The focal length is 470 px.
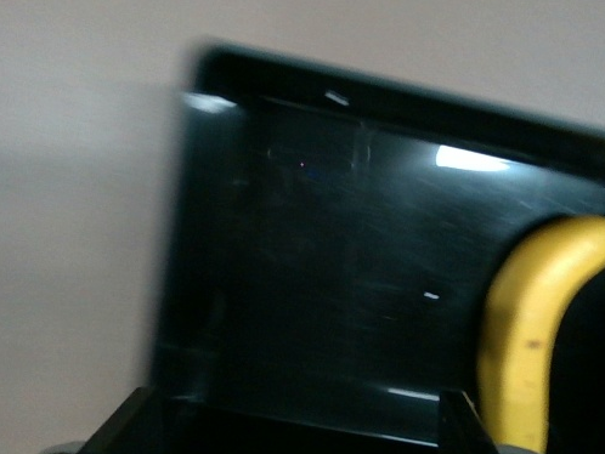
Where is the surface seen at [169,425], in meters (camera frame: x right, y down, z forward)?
(-0.084, 0.126, 0.300)

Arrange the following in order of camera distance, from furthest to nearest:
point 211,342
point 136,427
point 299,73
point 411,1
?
point 211,342
point 411,1
point 299,73
point 136,427

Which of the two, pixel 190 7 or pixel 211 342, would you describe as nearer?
pixel 190 7

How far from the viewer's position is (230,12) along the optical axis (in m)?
0.301

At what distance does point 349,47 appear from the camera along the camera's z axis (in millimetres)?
301

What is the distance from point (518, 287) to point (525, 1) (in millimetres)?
182

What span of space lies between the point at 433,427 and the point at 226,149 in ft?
0.815

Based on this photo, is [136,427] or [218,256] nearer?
[136,427]

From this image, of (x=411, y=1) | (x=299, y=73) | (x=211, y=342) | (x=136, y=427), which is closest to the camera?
(x=136, y=427)

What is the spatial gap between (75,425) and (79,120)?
0.711 feet

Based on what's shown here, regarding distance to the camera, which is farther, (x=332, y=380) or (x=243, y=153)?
(x=332, y=380)

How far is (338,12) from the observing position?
0.298m

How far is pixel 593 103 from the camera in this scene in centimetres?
30.1

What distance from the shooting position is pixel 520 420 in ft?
0.966

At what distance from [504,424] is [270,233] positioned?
200 mm

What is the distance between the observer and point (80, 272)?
0.329 meters

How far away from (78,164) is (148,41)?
92 millimetres

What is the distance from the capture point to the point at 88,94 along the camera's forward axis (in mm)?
311

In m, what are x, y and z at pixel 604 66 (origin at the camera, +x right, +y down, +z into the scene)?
(0.197, -0.105, 0.297)

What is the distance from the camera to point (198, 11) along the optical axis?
30.2cm

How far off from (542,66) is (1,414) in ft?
1.464

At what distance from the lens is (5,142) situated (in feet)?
1.042

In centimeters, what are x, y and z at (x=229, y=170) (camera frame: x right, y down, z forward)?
(-4.8, -3.7, 31.2)
